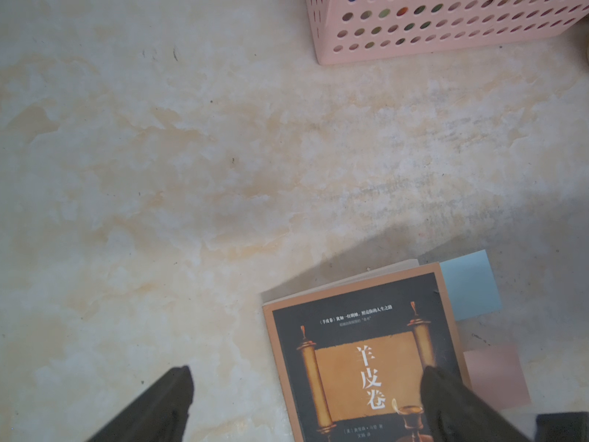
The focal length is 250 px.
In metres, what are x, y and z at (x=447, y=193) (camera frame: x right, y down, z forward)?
(0.149, -0.025, 0.240)

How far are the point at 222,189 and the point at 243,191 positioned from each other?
1.9 centimetres

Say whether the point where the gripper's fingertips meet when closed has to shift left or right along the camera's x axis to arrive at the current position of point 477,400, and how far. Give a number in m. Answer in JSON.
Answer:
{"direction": "right", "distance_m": 0.053}

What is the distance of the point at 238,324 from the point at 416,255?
0.17 meters

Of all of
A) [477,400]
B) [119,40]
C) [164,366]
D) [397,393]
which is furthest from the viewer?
[119,40]

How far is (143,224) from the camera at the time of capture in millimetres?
217

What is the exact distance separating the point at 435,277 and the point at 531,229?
150 mm

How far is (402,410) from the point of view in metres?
0.18

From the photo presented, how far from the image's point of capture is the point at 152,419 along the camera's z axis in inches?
2.66

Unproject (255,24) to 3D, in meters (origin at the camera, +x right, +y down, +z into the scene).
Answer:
(-0.037, -0.176, 0.242)

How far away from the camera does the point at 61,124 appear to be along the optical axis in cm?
22.0

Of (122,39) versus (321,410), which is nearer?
(321,410)

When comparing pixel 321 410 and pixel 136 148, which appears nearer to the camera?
pixel 321 410

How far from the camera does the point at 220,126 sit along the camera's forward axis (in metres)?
0.23

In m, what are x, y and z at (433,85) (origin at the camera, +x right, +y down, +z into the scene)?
(0.139, -0.127, 0.250)

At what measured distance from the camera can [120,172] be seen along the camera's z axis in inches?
8.65

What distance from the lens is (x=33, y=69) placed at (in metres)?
0.22

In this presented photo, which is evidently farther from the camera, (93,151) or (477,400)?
(93,151)

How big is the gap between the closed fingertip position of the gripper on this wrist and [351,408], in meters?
0.13

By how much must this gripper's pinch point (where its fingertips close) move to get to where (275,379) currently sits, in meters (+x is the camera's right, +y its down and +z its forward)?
(-0.017, 0.076, 0.118)

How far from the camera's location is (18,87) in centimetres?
21.9

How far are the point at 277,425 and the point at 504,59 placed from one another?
0.40 meters

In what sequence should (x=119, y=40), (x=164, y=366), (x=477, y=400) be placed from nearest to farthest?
(x=477, y=400) → (x=164, y=366) → (x=119, y=40)

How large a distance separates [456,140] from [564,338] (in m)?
0.21

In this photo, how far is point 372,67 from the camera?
0.25 m

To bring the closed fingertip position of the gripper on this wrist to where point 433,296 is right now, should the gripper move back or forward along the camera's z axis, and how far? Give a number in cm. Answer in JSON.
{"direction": "forward", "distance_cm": 8.5}

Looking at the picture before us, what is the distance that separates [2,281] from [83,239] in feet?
0.23
